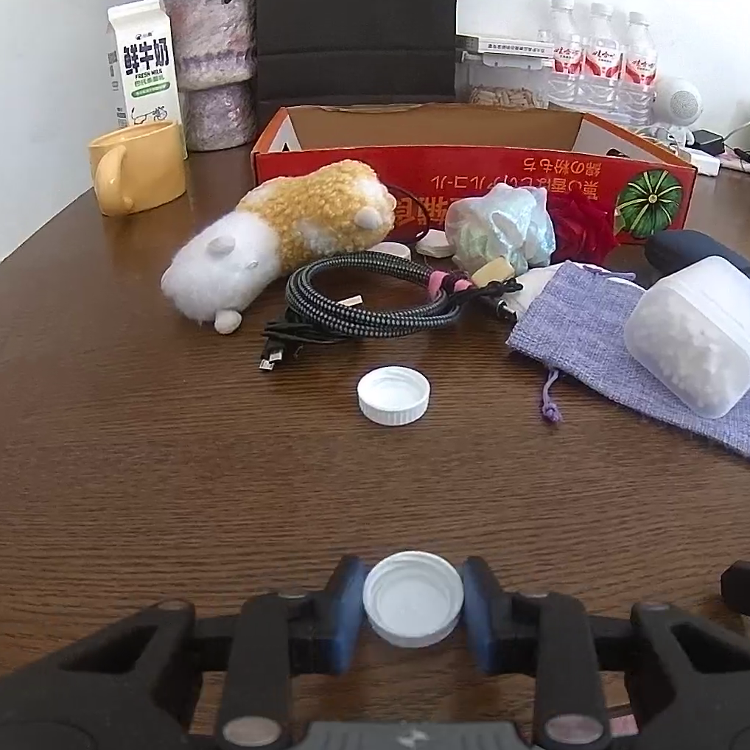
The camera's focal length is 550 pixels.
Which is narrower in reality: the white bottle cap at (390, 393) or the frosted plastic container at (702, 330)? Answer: white bottle cap
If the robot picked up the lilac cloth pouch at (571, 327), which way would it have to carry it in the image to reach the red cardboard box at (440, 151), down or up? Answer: up
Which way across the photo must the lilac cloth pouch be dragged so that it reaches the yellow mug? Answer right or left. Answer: left
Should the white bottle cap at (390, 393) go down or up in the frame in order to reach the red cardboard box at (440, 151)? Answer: up
